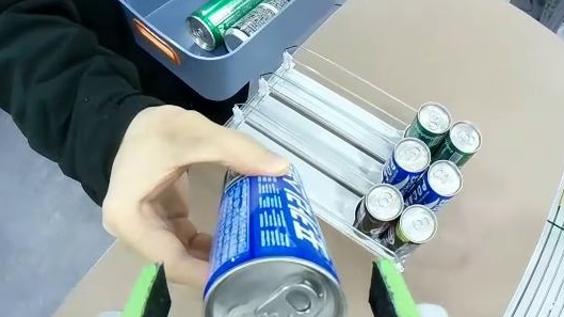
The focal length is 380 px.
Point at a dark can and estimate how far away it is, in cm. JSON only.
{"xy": [381, 205], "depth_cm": 48.6}
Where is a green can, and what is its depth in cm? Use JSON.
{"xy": [208, 24], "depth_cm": 43.2}
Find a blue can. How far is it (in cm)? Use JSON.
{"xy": [440, 184], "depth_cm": 47.4}
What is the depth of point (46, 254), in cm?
147.7
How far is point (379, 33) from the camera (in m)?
0.767
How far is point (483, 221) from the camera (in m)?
0.586
